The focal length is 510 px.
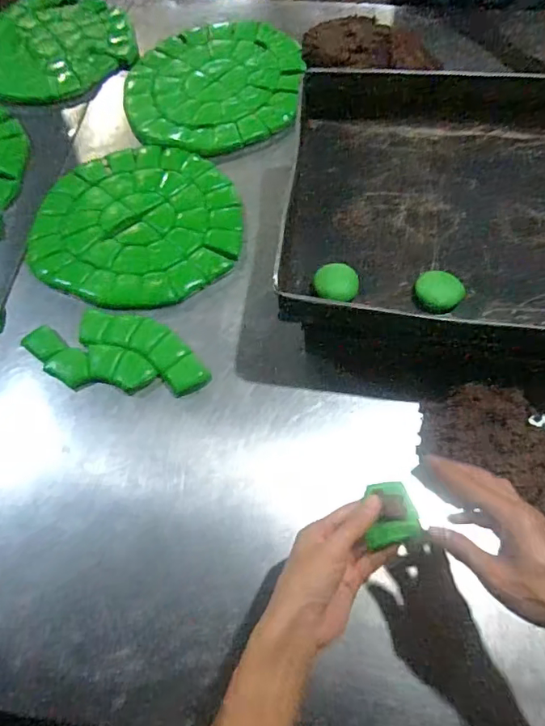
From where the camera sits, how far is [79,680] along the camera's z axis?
0.523 m

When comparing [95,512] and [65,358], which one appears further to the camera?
[65,358]

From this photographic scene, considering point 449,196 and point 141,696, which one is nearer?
point 141,696

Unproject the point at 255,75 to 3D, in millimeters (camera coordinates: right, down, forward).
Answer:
(-31, -509, 895)

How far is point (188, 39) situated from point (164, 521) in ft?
2.904

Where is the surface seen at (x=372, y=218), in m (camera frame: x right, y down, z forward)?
(0.131, -0.189, 0.661)

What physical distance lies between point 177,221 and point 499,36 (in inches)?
26.73

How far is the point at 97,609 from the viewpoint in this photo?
540 millimetres

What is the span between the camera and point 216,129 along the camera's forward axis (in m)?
0.849

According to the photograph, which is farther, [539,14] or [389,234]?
[539,14]

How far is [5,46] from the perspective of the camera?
0.942 metres

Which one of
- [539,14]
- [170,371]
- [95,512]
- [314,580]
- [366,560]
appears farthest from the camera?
[539,14]

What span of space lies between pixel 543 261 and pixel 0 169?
824 mm

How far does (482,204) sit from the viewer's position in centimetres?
66.4

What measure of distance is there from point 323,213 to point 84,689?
60.7 centimetres

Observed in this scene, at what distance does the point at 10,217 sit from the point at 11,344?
0.236 metres

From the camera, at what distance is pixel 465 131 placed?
70.6cm

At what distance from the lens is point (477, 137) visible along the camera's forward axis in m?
0.700

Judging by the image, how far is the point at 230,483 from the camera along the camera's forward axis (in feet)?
1.946

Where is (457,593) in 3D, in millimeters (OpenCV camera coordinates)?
(193, 241, 527)

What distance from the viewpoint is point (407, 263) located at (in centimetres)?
63.4

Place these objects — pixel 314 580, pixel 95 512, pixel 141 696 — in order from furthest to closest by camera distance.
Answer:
pixel 95 512
pixel 141 696
pixel 314 580

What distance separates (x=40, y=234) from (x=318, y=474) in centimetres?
54.2
